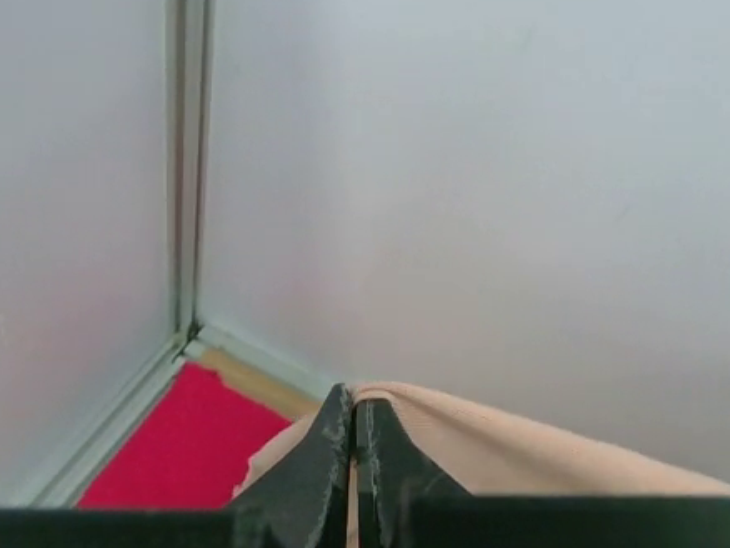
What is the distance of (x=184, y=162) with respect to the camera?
2.164 feet

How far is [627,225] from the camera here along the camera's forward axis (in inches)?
20.63

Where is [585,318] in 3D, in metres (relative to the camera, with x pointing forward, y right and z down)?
(0.593, 0.201, 0.041)

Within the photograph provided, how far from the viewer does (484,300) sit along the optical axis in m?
0.631

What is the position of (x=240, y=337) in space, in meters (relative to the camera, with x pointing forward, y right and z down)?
(0.830, -0.158, 0.081)

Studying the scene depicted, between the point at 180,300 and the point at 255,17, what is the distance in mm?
376

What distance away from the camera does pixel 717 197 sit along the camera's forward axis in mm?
482

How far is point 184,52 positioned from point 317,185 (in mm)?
162

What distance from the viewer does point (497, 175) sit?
54.7 cm

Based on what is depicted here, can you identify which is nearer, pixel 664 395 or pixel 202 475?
pixel 664 395

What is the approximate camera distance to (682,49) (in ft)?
1.435

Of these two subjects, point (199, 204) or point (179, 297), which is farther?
point (179, 297)

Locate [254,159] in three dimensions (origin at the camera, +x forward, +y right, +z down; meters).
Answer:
(0.645, -0.107, -0.110)

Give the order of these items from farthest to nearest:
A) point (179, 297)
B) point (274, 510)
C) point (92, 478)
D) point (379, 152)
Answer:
point (179, 297) → point (92, 478) → point (379, 152) → point (274, 510)

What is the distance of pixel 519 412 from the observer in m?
0.703

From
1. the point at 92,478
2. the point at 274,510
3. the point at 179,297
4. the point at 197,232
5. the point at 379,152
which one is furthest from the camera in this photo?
the point at 179,297

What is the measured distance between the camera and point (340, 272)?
0.689 meters

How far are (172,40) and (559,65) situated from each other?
31.7 centimetres

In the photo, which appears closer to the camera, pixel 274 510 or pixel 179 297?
pixel 274 510

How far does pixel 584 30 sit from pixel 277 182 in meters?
0.316

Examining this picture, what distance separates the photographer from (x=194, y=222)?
72.2 centimetres

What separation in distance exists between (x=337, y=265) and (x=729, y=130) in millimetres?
375

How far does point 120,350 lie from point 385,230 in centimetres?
33.3
